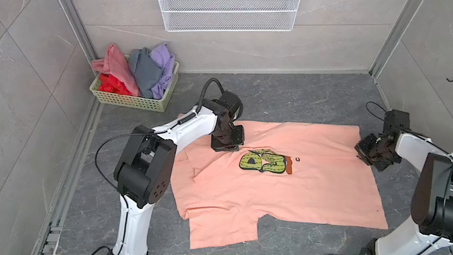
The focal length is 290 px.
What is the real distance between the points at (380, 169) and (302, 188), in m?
0.236
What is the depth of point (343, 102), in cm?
113.5
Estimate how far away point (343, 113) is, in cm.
110.0
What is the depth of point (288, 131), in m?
1.034
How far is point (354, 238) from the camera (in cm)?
82.1
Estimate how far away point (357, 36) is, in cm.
112.4
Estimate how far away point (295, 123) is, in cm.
107.7
